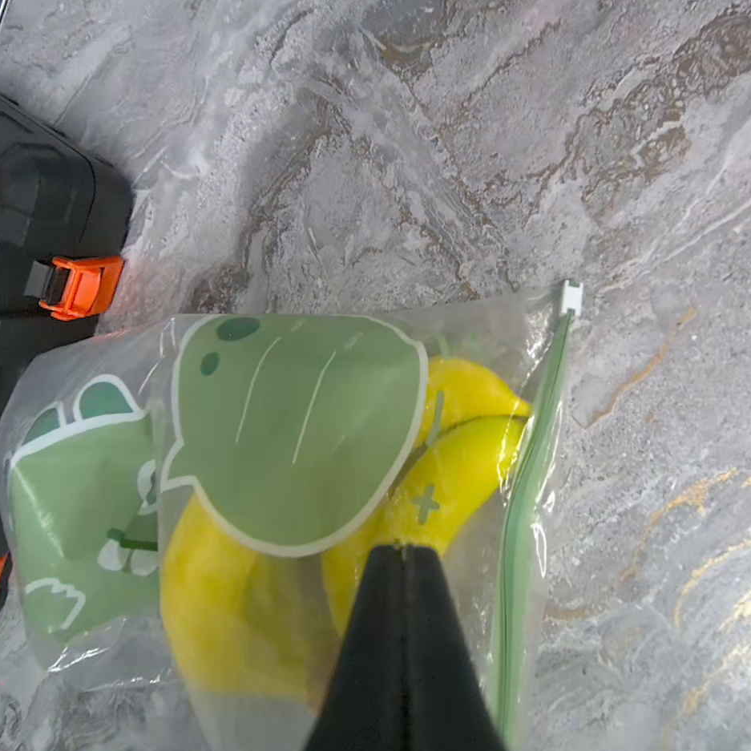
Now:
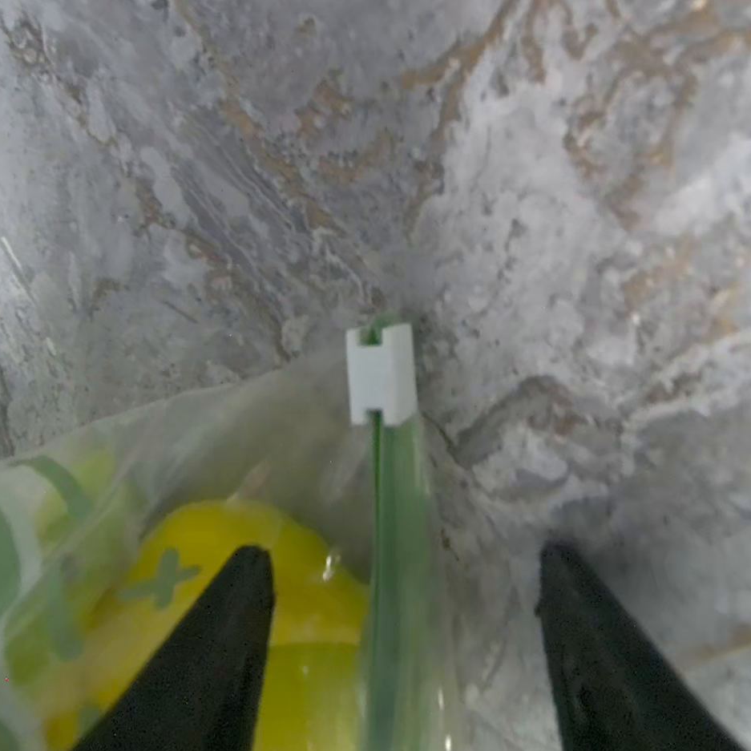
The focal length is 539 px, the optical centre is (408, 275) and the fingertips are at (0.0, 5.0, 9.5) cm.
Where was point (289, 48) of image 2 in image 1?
[486, 161]
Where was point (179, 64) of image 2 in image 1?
[437, 162]
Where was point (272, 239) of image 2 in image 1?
[464, 229]
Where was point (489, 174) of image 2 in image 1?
[555, 207]
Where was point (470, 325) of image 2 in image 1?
[543, 261]
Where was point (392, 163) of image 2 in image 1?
[520, 202]
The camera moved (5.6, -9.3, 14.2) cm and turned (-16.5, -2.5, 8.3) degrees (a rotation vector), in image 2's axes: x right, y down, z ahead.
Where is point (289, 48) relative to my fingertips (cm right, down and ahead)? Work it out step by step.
In image 1: (486, 161)
Lens distortion: small
With the camera's turn undone = (486, 161) rotated by (16.5, 2.5, -8.3) degrees = (489, -32)
Parallax in x = 489 - 289 = 200 px
Pixels from centre = 489 - 408 = 81 px
Depth = (focal length * move right - pixels from centre * move ahead) / parallax = (539 * 5.6 - 81 * 14.2) / 200 = (3018.4 - 1150.2) / 200 = 1868.2 / 200 = 9.3 cm
Right of the camera ≈ -2.1 cm
Down from the camera ≈ -3.7 cm
From the fingertips = (right, down, depth) - fingertips = (-2.1, -3.7, 9.3) - (0.0, 5.0, 9.5) = (-2.1, -8.7, -0.2) cm
Would the fingertips close on that exact spot? no
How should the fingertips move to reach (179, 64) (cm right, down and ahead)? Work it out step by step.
In image 1: (437, 162)
Lens distortion: small
With the camera's turn undone = (437, 162) rotated by (16.5, 2.5, -8.3) degrees = (435, -21)
Parallax in x = 435 - 179 = 256 px
Pixels from centre = 435 - 408 = 27 px
Depth = (focal length * move right - pixels from centre * move ahead) / parallax = (539 * 5.6 - 27 * 14.2) / 256 = (3018.4 - 383.4) / 256 = 2635 / 256 = 10.3 cm
Right of the camera ≈ -4.4 cm
Down from the camera ≈ -3.8 cm
From the fingertips = (right, down, depth) - fingertips = (-4.4, -3.8, 10.3) - (0.0, 5.0, 9.5) = (-4.4, -8.8, 0.8) cm
Would the fingertips close on that exact spot? no
